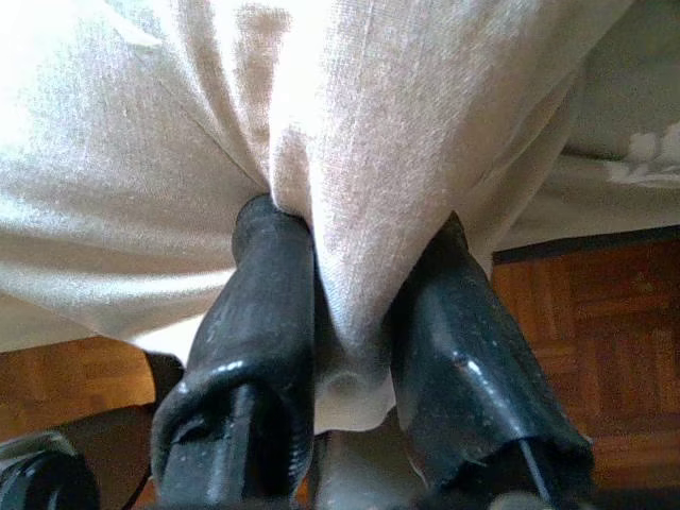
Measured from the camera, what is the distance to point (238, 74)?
70 mm

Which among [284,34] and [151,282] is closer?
[284,34]

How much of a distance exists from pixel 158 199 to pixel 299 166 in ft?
0.138

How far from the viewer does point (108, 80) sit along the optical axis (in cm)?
7.8

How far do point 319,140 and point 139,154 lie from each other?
45mm

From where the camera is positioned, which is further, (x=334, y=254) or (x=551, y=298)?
(x=551, y=298)

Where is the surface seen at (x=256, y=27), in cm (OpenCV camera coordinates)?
(-1.2, -3.4, 6.5)

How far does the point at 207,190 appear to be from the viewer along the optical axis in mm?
90

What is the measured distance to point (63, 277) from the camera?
0.112 meters

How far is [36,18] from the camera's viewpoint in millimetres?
77

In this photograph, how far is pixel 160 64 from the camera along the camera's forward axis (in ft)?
0.244

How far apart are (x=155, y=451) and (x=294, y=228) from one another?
3.9 cm

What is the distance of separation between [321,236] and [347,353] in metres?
0.020

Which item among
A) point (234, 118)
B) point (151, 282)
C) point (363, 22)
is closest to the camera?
point (363, 22)

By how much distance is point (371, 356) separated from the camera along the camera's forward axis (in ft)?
0.226

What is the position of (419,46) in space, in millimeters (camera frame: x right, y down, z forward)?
(10, -25, 52)

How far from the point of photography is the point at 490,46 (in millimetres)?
53

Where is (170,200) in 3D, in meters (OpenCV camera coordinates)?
(-0.035, -0.011, 0.091)

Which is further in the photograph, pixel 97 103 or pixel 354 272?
pixel 97 103

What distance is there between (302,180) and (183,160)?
0.033 m

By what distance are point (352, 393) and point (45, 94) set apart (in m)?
0.081

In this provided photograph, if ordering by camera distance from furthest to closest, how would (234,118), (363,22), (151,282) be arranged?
(151,282) > (234,118) > (363,22)

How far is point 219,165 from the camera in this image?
0.282 ft
